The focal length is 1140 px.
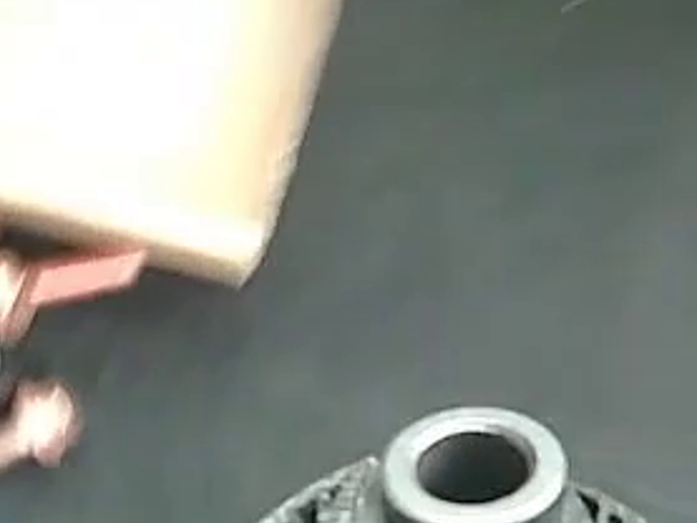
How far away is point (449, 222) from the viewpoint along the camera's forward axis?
336 millimetres

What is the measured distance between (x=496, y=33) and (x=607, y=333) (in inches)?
3.80

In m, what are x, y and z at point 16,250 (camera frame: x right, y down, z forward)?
(-0.086, -0.003, 0.312)

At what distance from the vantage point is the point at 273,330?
1.062ft

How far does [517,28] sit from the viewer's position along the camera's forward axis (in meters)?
0.348

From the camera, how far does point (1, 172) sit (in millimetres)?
286

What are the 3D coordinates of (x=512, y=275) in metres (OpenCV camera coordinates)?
(0.048, 0.004, 0.337)

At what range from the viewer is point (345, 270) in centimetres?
32.9

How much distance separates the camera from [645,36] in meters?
0.355

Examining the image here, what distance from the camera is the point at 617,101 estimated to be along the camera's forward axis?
13.79 inches

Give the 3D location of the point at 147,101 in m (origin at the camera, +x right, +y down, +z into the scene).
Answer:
(-0.054, -0.043, 0.322)

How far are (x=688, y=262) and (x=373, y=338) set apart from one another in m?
0.102

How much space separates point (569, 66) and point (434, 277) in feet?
0.261

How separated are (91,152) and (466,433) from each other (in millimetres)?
213

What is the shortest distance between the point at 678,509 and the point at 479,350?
0.258 feet

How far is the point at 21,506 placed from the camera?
30.7cm

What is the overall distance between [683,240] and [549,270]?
4.6 cm

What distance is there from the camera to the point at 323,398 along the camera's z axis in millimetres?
323
